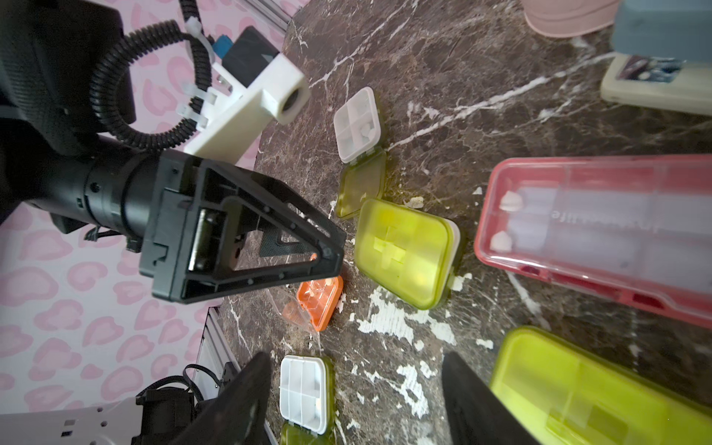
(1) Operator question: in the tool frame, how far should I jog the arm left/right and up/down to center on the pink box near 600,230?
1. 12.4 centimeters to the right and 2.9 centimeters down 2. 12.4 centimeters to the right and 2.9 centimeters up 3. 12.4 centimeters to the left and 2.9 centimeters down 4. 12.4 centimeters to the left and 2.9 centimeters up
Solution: 2
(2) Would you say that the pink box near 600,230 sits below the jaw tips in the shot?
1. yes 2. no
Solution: 2
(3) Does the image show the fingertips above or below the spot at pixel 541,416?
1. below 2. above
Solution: 2
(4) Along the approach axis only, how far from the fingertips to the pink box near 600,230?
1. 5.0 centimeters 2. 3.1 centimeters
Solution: 1
